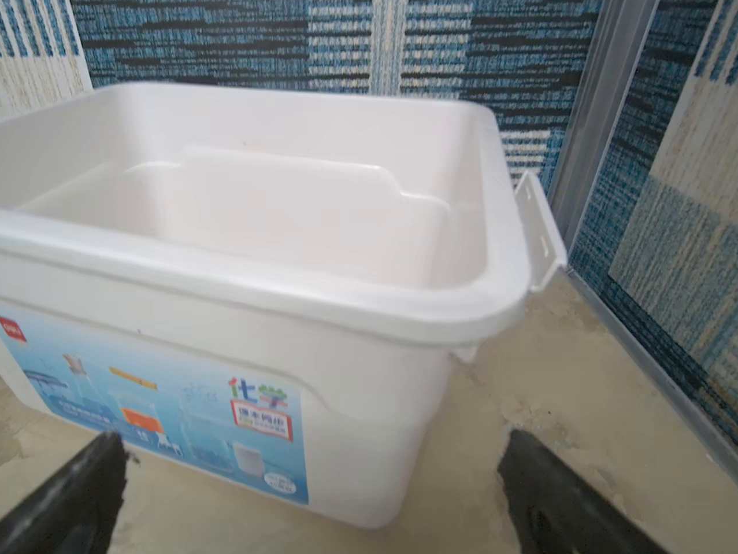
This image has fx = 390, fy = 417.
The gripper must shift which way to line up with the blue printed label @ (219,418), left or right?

left

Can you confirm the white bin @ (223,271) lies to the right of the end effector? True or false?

False

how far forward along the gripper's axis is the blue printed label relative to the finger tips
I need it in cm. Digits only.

7.0

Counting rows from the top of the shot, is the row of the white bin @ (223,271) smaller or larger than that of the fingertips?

Smaller

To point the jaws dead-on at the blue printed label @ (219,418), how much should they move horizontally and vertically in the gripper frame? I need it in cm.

left 4.4, then down 7.0

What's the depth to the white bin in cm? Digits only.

12.0

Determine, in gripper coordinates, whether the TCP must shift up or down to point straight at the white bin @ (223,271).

up

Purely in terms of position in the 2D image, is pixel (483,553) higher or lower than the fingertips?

Lower

